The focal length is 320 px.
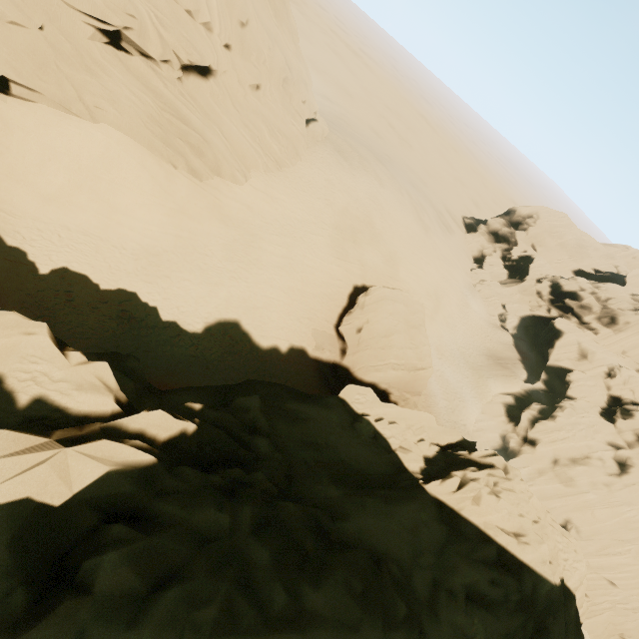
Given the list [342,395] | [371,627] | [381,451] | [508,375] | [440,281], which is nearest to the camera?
[371,627]

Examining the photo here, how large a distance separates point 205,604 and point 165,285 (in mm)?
19037

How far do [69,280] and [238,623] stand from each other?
62.4 feet

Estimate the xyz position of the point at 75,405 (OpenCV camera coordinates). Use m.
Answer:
(-4.73, 1.67, 6.19)

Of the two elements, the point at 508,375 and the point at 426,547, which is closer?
the point at 426,547

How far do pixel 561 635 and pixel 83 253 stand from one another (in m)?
28.6

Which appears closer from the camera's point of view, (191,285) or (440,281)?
(191,285)

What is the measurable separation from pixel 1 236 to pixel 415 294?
35053mm

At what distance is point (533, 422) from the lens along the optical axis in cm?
3291

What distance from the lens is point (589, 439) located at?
31.1 metres

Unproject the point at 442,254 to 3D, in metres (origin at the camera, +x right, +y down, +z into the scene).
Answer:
(19.31, -10.24, 50.03)

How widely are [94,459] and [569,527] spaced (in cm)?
3654

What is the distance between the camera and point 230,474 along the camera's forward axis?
774 cm

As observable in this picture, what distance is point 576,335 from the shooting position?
44.2 m

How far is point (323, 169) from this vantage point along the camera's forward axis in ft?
115

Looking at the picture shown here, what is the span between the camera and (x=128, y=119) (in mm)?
19625

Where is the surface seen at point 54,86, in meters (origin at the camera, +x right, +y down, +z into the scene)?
(-14.33, -12.60, 17.27)

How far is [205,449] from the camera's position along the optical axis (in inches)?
307

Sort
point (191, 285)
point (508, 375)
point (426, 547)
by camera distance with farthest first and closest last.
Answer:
point (508, 375), point (191, 285), point (426, 547)

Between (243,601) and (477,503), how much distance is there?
11080mm

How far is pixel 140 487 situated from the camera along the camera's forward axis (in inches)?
220

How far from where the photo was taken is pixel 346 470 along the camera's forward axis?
12445mm

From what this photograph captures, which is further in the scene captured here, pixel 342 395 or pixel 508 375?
pixel 508 375
